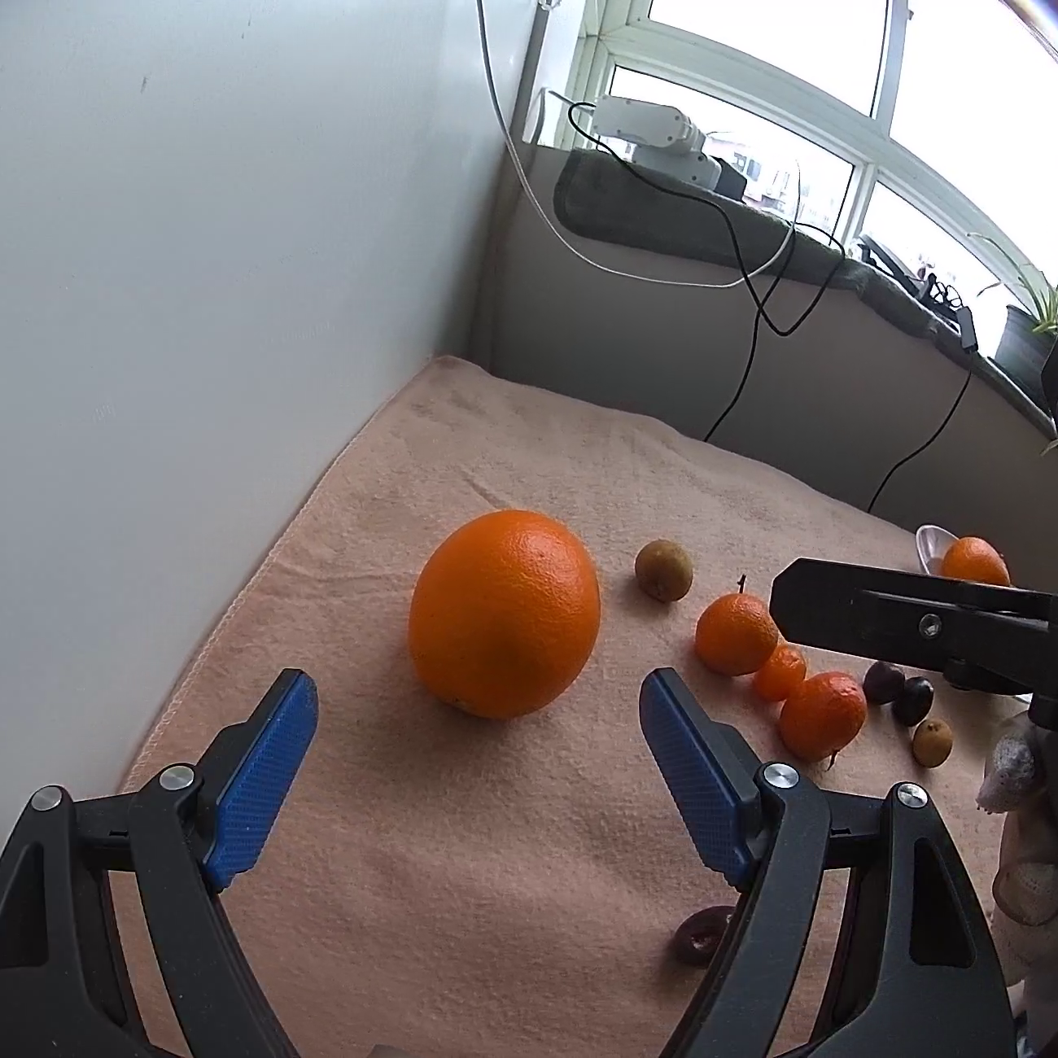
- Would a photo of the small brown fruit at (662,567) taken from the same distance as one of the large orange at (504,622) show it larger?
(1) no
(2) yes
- 1
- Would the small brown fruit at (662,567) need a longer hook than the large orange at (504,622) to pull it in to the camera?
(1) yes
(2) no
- 1
